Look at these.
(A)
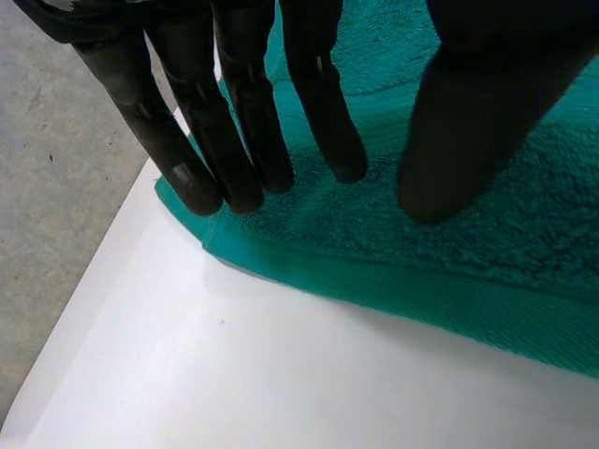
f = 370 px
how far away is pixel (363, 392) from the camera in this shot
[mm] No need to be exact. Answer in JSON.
{"result_mm": 121}
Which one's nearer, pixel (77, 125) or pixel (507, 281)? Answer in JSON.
{"result": "pixel (507, 281)"}
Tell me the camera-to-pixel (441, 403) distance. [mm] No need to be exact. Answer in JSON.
{"result_mm": 103}
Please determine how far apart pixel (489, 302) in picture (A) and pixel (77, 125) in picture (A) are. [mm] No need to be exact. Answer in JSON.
{"result_mm": 521}
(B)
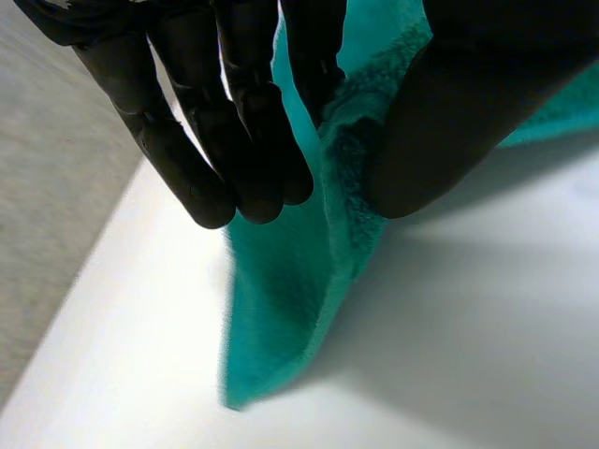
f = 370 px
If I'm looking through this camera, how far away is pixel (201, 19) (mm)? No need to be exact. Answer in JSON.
{"result_mm": 105}
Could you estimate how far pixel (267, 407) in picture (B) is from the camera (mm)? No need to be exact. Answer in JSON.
{"result_mm": 160}
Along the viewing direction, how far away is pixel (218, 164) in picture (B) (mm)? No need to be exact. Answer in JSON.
{"result_mm": 126}
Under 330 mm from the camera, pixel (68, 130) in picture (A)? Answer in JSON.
{"result": false}
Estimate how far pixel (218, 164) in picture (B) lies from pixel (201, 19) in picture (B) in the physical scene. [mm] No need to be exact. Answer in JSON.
{"result_mm": 44}
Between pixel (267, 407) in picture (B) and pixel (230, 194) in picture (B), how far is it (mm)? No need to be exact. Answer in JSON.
{"result_mm": 97}
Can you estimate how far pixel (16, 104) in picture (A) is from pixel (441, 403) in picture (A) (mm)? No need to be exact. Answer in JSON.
{"result_mm": 535}
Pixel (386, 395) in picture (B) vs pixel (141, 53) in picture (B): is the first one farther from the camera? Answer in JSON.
{"result": true}
